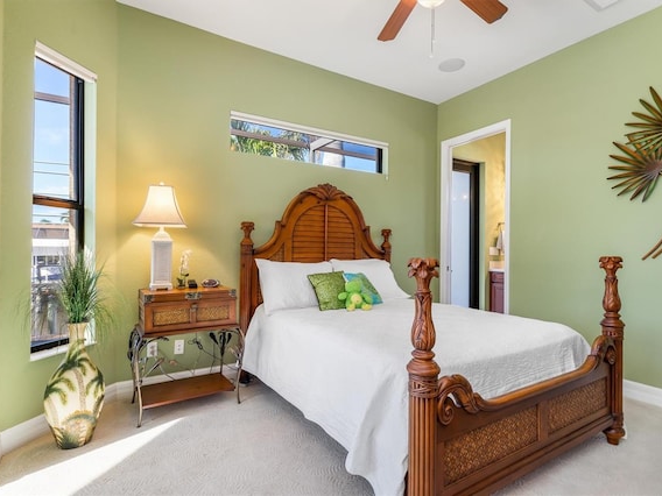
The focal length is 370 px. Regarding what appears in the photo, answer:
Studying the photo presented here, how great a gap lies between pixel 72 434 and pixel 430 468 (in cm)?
205

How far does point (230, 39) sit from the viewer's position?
11.3 ft

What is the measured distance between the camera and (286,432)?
2.40 m

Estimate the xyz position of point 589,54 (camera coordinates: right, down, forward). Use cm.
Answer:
(229, -172, 320)

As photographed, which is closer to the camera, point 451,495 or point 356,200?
point 451,495

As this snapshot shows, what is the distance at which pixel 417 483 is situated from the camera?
144 centimetres

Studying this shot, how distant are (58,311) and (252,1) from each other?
266cm

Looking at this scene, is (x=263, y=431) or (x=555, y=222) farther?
(x=555, y=222)

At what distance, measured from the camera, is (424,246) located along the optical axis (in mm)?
4661

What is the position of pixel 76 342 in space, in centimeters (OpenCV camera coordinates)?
(-154, 58, 233)

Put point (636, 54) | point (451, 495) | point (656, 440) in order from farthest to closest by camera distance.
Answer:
point (636, 54)
point (656, 440)
point (451, 495)

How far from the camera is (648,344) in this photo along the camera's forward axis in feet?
9.29

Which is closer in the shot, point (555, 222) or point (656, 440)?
point (656, 440)

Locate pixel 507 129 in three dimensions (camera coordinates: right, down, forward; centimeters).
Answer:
(189, -127, 389)

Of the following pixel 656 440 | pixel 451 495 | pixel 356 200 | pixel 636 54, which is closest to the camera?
pixel 451 495

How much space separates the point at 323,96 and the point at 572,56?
2393mm

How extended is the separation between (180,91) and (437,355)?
2.97 metres

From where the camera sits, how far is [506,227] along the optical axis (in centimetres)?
392

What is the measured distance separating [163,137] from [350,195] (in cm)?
190

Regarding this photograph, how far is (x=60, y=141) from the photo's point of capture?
8.83 feet

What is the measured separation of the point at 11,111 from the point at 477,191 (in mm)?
5228

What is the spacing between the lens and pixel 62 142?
2710mm

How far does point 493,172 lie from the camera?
217 inches
